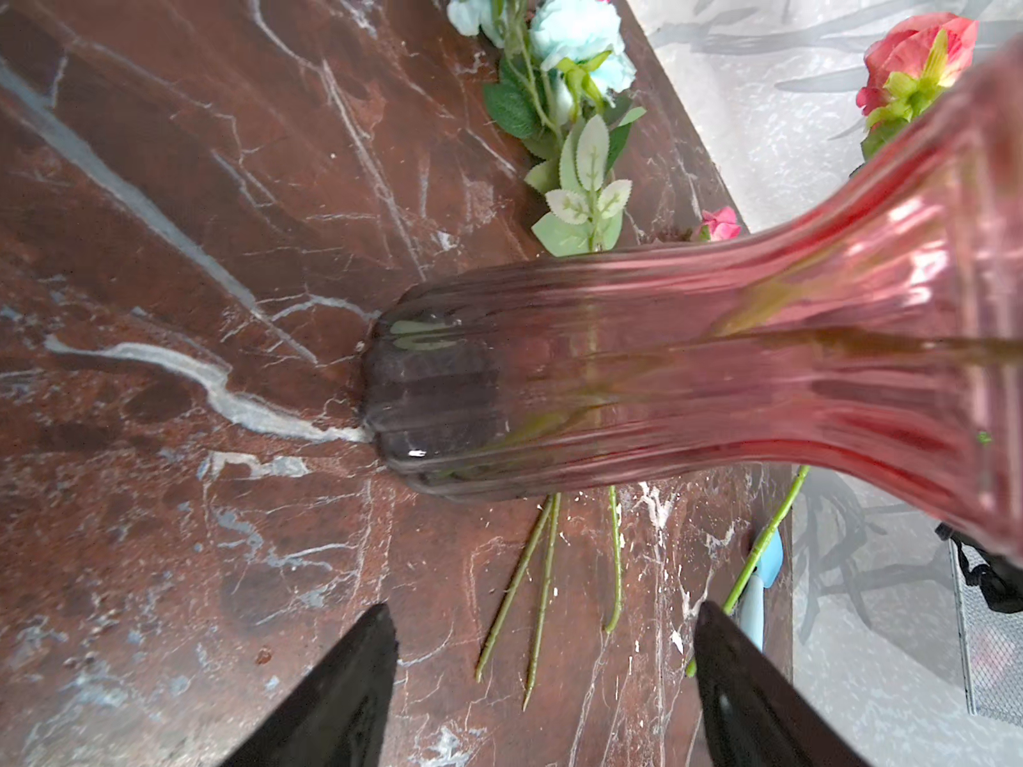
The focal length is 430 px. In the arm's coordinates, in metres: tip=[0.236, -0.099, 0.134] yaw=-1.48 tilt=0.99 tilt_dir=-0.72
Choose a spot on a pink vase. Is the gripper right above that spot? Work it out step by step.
Pink vase: pixel (556, 374)
Where the gripper would land: (306, 547)
Offset right in the image ~ 0.025 m
Offset up in the image ~ 0.058 m
Image right, in the arm's axes = (cos(yaw), sin(yaw)) = (cos(-1.48), sin(-1.48)) = (0.091, -0.996)
Image up, in the arm's axes = (-sin(yaw), cos(yaw)) = (0.996, 0.091)
Move = offset right * image right + offset up * image up = 0.025 * (0.091, -0.996) + 0.058 * (0.996, 0.091) = (0.060, -0.020) m
Goal = tip + move = (0.236, -0.099) + (0.060, -0.020) = (0.296, -0.119) m
Distance to move = sqrt(0.060**2 + (-0.020)**2) = 0.063 m
Lined up (within 0.02 m)? 0.063 >= 0.02, so no
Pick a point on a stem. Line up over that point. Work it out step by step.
Stem: pixel (616, 515)
Where the gripper would land: (306, 547)
Offset right in the image ~ 0.226 m
Offset up in the image ~ -0.011 m (as if seen from straight overhead; perspective puts the point's pixel above the landing spot)
Image right, in the arm's axes = (cos(yaw), sin(yaw)) = (cos(-1.48), sin(-1.48)) = (0.091, -0.996)
Image up, in the arm's axes = (-sin(yaw), cos(yaw)) = (0.996, 0.091)
Move = offset right * image right + offset up * image up = 0.226 * (0.091, -0.996) + (-0.011) * (0.996, 0.091) = (0.010, -0.226) m
Goal = tip + move = (0.236, -0.099) + (0.010, -0.226) = (0.246, -0.325) m
Distance to move = sqrt(0.010**2 + (-0.226)**2) = 0.226 m
Lined up before the move (within 0.02 m)? 0.226 >= 0.02, so no
